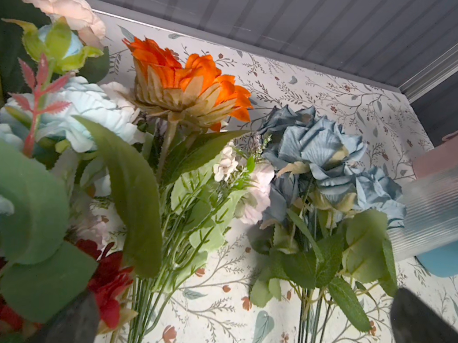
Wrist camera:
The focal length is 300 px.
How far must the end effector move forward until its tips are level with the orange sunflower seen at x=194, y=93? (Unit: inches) 4.8 in
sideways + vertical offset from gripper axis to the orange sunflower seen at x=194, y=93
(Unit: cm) 3.1 cm left; 2.4 cm up
